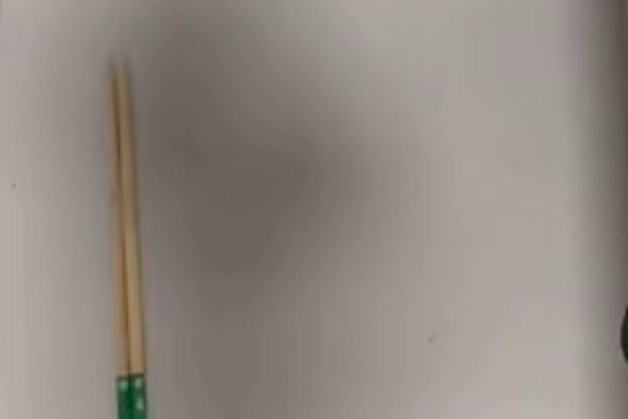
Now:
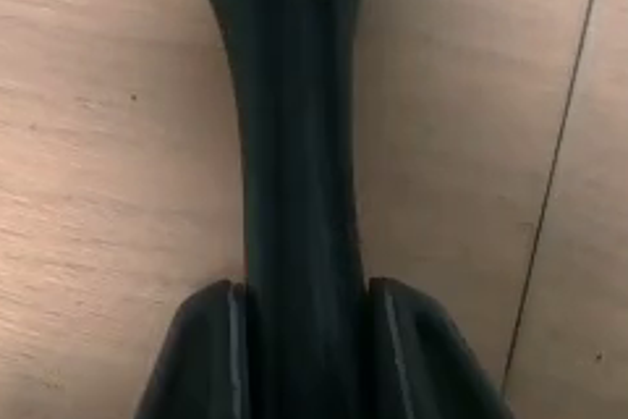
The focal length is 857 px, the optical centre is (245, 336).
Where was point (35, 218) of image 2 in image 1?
out of view
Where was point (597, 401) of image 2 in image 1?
out of view
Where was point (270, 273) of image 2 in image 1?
moved
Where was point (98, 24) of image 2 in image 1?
out of view
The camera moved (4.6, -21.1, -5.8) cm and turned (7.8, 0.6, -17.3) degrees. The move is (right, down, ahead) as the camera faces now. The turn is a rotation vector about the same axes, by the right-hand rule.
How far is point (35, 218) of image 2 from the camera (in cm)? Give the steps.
Same point in image 1: out of view, so can't triangulate
Estimated depth ~ 13.5 cm
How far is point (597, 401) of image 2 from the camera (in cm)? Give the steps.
Same point in image 1: out of view, so can't triangulate
Estimated depth ~ 12.2 cm
